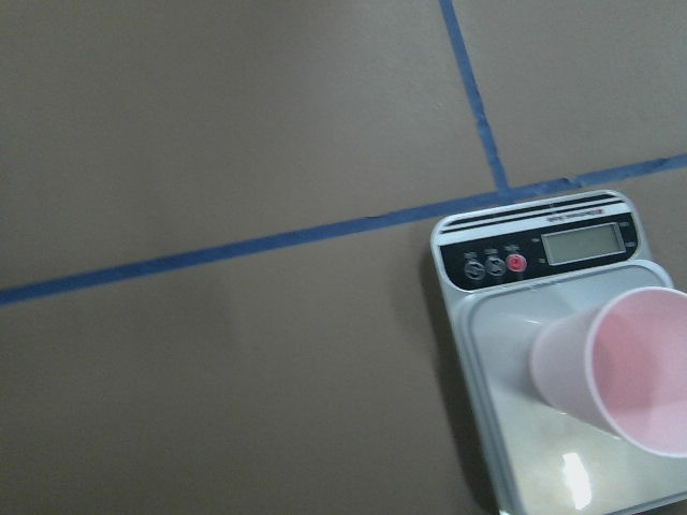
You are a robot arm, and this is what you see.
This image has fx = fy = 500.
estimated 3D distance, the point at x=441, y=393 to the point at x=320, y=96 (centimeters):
22.8
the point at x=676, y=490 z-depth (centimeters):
31.3
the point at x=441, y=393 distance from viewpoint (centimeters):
33.9
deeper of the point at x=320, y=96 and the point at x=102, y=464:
point at x=320, y=96
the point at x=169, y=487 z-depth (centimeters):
31.8
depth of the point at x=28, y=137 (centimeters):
34.4
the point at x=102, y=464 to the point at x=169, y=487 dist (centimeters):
4.5
